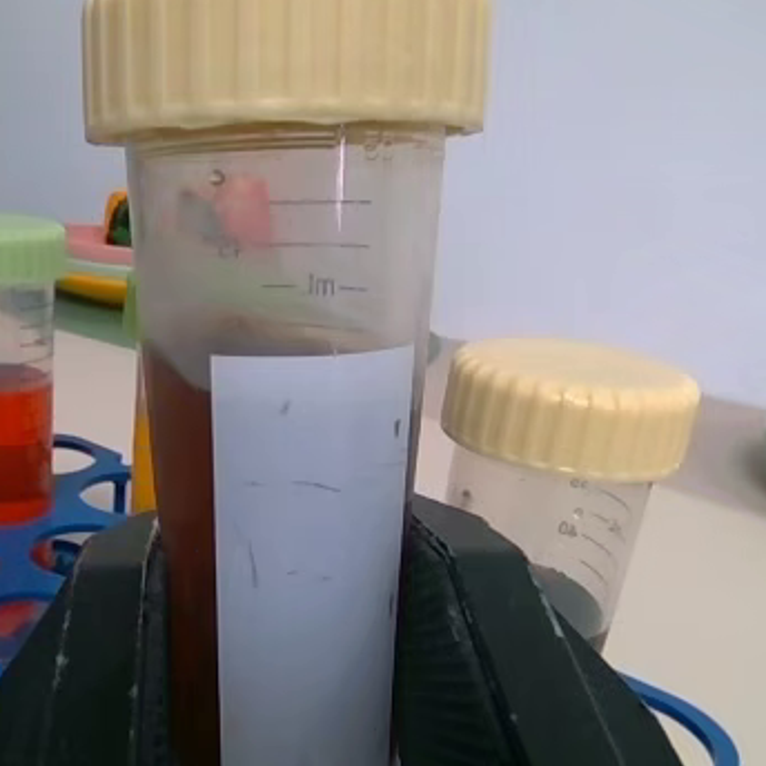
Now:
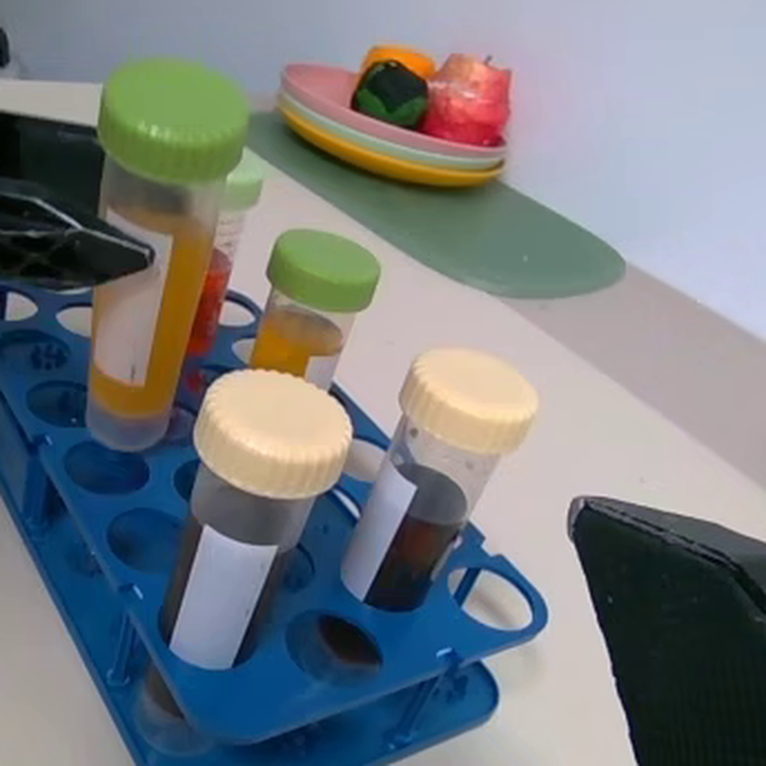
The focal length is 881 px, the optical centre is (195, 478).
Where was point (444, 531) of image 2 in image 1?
hidden
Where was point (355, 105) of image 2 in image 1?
[112, 242]
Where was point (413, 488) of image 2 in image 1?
hidden
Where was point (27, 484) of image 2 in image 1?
out of view
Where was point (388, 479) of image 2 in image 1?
hidden
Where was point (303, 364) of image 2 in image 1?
hidden
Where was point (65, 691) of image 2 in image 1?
out of view
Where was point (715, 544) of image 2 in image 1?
on the gripper
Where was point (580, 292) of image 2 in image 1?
hidden
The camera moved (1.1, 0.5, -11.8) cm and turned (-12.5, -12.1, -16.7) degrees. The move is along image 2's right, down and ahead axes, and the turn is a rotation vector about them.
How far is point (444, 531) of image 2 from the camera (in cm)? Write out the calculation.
In image 1: hidden, so can't triangulate
Depth ~ 24.2 cm
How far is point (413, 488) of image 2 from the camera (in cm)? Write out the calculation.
In image 1: hidden, so can't triangulate
Depth ~ 23.6 cm
